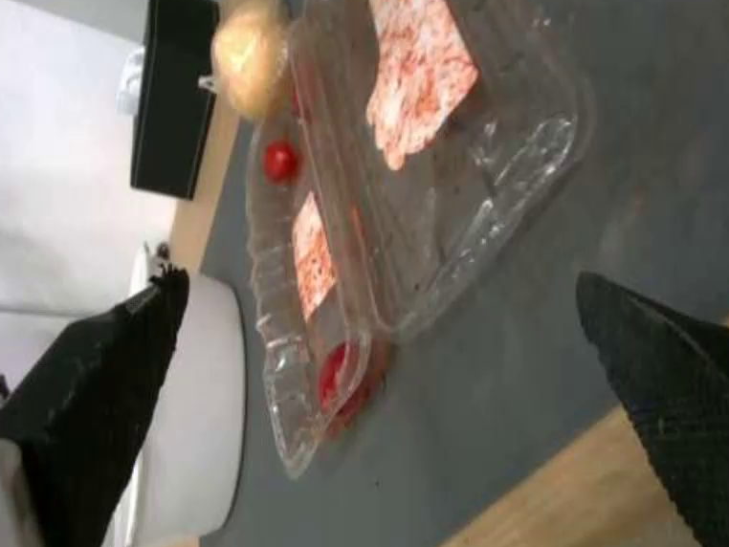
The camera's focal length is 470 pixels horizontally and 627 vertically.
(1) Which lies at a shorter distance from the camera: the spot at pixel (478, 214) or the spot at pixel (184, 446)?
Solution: the spot at pixel (478, 214)
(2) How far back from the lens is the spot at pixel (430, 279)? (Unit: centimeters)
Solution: approx. 21.4 cm
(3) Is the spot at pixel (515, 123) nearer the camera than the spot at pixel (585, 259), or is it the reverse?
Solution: the spot at pixel (585, 259)
